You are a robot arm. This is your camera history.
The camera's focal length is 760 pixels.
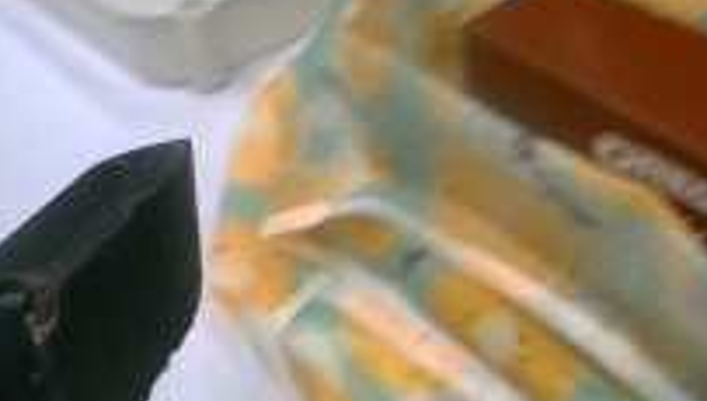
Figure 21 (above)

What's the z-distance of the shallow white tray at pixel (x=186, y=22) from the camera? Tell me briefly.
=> Maybe 29.4 cm.
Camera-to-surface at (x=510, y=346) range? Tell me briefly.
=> The depth is 19.2 cm.
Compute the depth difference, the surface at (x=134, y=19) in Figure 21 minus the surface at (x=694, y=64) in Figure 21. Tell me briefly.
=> It's 8.7 cm farther away.
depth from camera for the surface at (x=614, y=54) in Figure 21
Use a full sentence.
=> The camera is 22.0 cm from the surface at (x=614, y=54) in Figure 21.
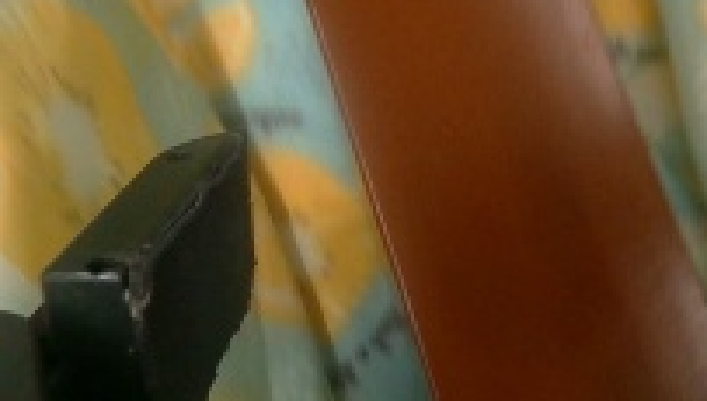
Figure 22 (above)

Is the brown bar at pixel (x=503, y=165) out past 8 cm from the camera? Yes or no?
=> Yes
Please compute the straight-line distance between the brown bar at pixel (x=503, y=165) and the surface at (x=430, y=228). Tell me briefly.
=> About 1.6 cm.
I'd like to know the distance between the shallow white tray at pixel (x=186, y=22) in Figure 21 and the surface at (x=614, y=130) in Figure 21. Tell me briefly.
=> Best guess: 17.0 cm.
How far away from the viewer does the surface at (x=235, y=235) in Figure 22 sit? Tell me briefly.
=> Close to 9.7 cm.
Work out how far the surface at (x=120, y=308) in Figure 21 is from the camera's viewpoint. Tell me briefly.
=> Close to 7.7 cm.
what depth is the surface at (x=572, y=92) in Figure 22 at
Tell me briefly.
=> Roughly 12.8 cm from the viewpoint.
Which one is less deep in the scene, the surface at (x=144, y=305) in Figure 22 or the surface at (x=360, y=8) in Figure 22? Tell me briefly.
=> The surface at (x=144, y=305) in Figure 22 is nearer.
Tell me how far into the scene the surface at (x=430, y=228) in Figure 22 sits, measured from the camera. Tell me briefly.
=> Close to 12.5 cm.
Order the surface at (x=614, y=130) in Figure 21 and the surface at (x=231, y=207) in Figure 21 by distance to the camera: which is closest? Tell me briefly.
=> The surface at (x=614, y=130) in Figure 21 is nearer.
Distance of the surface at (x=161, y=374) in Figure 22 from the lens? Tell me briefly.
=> 7.4 cm from the camera.
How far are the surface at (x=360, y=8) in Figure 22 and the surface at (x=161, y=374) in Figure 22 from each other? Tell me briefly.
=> ~7.7 cm
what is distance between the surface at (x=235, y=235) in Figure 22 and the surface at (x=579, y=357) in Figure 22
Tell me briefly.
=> Straight line: 6.2 cm.
